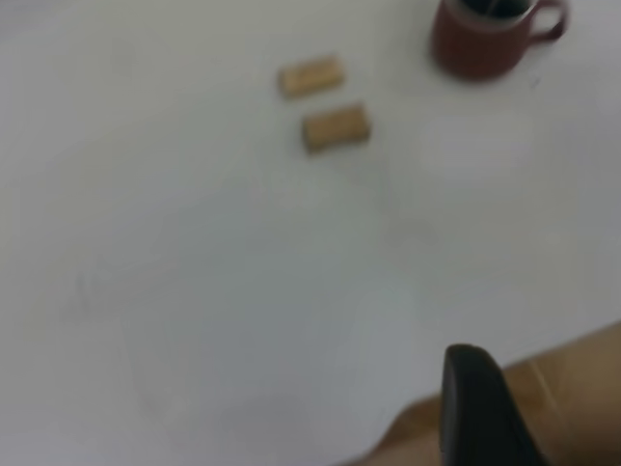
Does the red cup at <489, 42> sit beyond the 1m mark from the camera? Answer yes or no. no
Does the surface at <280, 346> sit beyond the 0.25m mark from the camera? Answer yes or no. yes
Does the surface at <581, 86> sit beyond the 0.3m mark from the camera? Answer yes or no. yes
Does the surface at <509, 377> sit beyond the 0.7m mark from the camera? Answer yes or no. no
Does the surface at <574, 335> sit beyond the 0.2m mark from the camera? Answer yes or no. yes
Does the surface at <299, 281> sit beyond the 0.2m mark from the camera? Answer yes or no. yes
